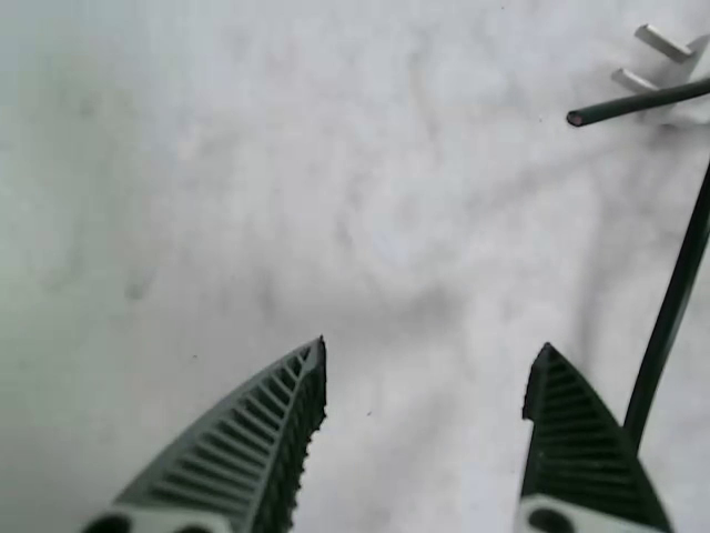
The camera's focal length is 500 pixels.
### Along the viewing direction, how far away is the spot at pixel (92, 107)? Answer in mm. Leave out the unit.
146

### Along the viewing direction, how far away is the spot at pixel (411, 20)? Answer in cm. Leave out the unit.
13.4

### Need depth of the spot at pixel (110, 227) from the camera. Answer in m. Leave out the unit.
0.147

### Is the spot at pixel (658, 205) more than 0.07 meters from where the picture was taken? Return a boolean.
true

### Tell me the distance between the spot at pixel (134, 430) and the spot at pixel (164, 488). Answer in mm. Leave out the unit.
77

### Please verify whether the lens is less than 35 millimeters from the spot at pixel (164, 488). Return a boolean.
false

